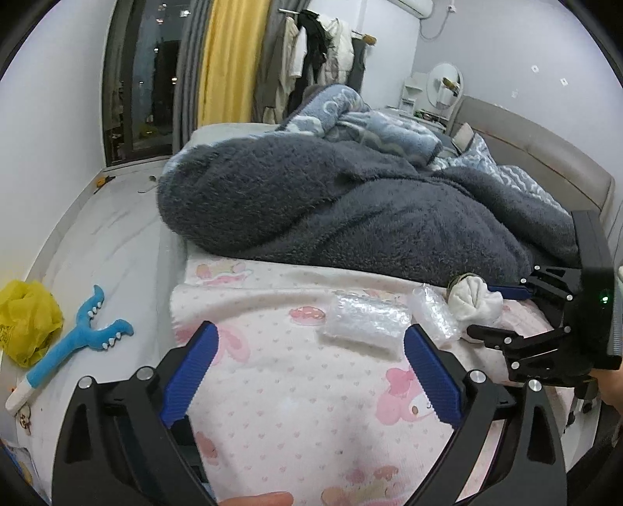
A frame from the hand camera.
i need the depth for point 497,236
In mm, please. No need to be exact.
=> 261
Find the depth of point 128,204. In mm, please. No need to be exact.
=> 1121
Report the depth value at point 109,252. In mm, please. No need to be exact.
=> 796
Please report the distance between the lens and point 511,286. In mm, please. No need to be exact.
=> 186
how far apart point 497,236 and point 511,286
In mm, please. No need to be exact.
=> 109
